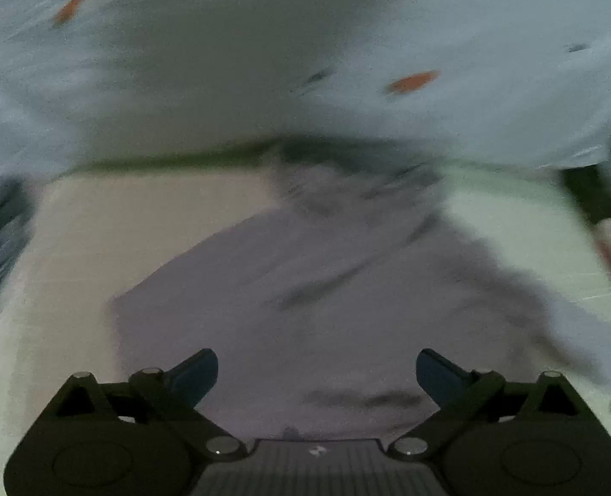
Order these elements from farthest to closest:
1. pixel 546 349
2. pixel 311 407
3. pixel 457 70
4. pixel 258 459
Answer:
pixel 457 70 > pixel 546 349 > pixel 311 407 > pixel 258 459

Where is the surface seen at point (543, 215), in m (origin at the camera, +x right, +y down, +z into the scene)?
(0.453, -0.076, 0.485)

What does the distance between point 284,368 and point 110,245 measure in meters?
0.276

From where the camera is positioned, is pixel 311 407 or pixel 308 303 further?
pixel 308 303

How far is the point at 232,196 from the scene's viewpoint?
1.429 feet

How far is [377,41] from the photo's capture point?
31.3 cm

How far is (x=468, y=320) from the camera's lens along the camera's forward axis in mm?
300

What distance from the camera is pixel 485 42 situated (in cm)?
29.6

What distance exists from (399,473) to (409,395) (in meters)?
0.223

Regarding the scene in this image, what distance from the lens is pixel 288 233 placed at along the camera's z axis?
14.62 inches

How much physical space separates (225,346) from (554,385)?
253mm

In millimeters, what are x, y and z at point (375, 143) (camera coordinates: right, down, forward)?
(106, -162, 464)

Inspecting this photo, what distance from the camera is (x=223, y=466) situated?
1.95 inches

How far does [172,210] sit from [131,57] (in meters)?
0.226

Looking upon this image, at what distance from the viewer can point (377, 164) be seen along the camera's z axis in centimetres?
49.3

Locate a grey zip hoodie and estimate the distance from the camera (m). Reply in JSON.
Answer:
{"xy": [317, 300], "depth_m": 0.308}

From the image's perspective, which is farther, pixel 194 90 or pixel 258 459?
pixel 194 90

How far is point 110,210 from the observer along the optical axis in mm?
406
